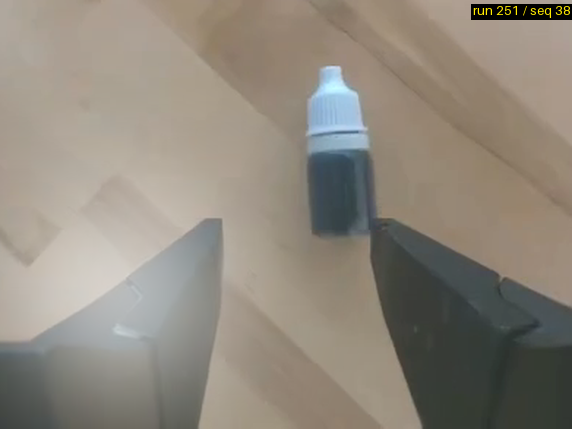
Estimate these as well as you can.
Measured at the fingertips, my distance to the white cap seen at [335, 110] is 1.8 in.
